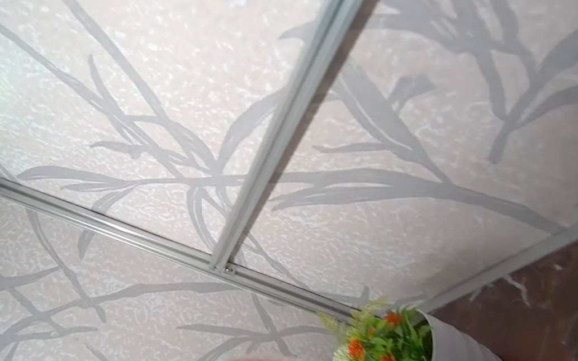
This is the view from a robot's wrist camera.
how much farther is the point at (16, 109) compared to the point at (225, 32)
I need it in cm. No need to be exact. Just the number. 11
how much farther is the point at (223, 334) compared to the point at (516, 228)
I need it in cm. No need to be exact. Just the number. 13
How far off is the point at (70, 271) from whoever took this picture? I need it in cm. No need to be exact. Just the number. 71
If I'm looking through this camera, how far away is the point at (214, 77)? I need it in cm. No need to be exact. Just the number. 51
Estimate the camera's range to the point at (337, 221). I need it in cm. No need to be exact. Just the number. 68
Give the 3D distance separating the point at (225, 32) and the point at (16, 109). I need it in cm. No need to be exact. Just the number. 41
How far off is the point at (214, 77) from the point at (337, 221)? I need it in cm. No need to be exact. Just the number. 32
